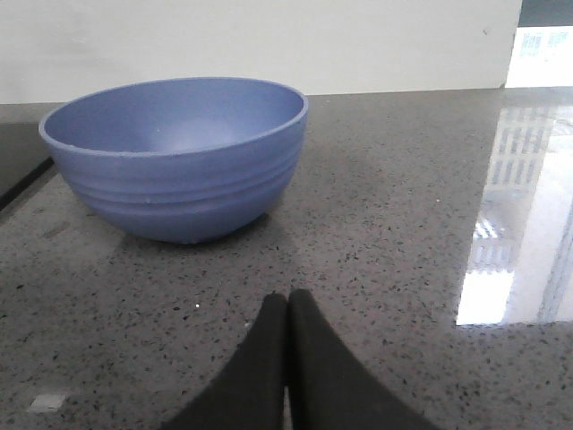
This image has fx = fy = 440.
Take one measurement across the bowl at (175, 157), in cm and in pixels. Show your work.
Actual span: about 12.2 cm
Opposite edges: (54, 160), (297, 160)
Apparent span = 297 - 54 = 243 px
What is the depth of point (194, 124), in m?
0.329
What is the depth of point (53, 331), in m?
0.202
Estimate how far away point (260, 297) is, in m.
0.217
